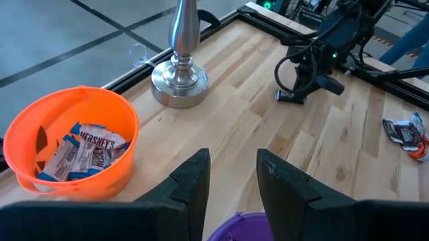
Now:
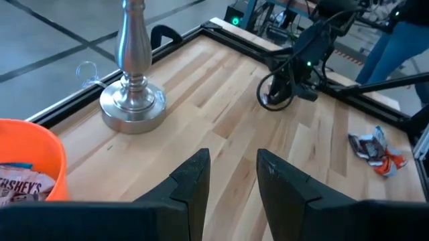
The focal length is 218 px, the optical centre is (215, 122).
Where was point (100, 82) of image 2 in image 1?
[150, 62]
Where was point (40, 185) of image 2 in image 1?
[114, 142]
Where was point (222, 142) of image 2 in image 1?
[258, 120]
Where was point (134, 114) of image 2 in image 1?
[180, 90]
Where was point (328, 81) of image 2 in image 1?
[365, 66]
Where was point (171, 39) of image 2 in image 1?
[210, 24]
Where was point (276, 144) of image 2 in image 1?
[308, 124]
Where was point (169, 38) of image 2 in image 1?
[207, 22]
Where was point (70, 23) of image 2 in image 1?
[107, 10]
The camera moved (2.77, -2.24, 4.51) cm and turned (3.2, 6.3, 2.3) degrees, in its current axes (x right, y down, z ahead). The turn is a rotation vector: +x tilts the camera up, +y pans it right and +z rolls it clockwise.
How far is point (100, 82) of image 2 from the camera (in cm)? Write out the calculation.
In image 1: (150, 62)
Lens distortion: small
Without the rotation = (150, 62) rotated by (-3.2, -6.3, -2.3) degrees = (122, 76)
Parallax in x = 122 - 100 = 22 px
Pixels from centre = 122 - 215 = -93 px
Depth = (focal length * move right - pixels from centre * move ahead) / parallax = (218 * 2.77 - (-93) * 4.51) / 22 = (603.86 - (-419.43)) / 22 = 1023.29 / 22 = 46.5 cm
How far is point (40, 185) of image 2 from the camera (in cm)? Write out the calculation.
In image 1: (114, 142)
Lens distortion: small
Without the rotation = (114, 142) rotated by (-3.2, -6.3, -2.3) degrees = (84, 161)
Parallax in x = 84 - 40 = 44 px
Pixels from centre = 84 - 215 = -131 px
Depth = (focal length * move right - pixels from centre * move ahead) / parallax = (218 * 2.77 - (-131) * 4.51) / 44 = (603.86 - (-590.81)) / 44 = 1194.67 / 44 = 27.2 cm
